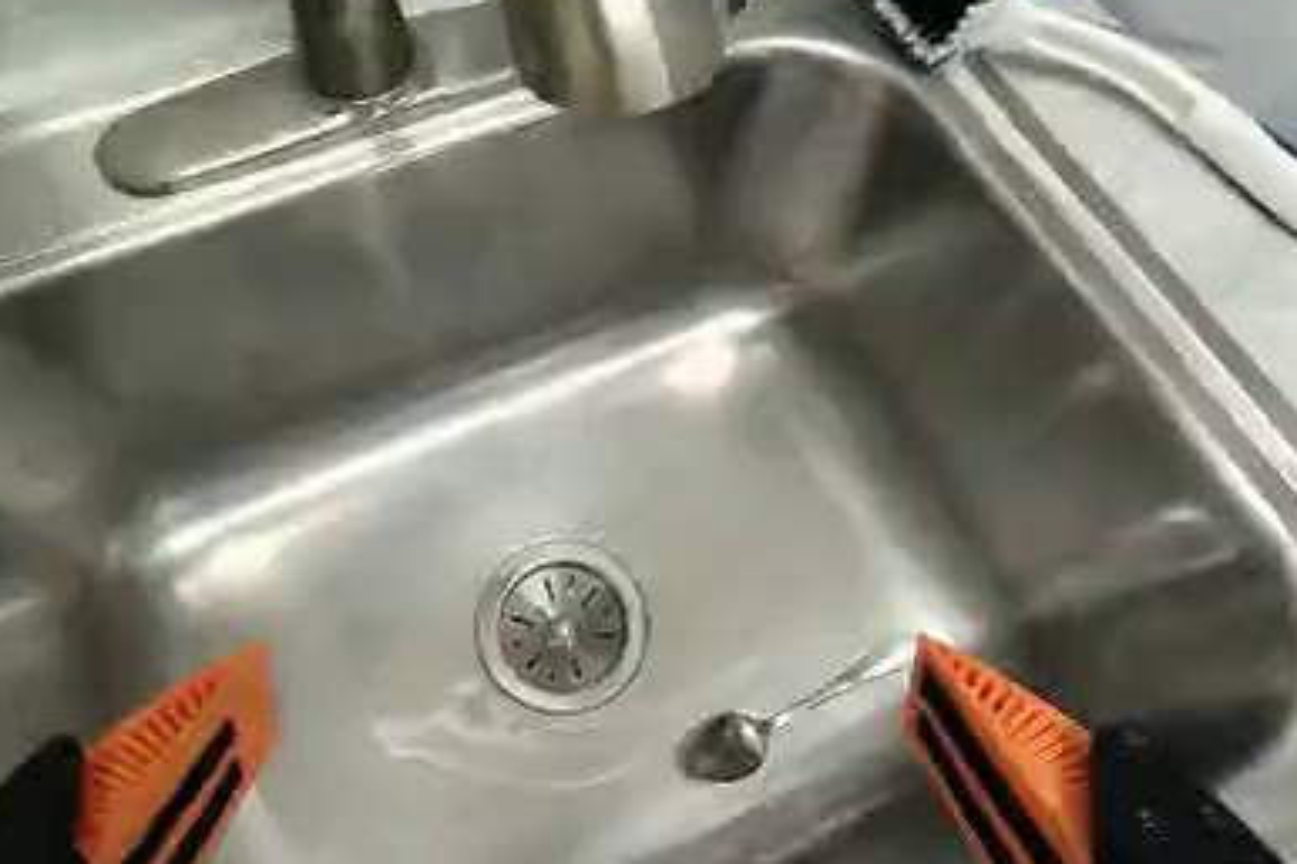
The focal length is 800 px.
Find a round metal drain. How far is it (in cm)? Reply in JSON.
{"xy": [562, 623], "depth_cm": 50.4}
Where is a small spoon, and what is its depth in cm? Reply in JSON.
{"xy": [727, 744], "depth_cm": 47.5}
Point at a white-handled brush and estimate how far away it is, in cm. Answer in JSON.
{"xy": [949, 1], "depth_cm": 39.9}
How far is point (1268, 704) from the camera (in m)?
0.320
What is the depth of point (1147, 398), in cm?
37.0
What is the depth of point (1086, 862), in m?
0.115
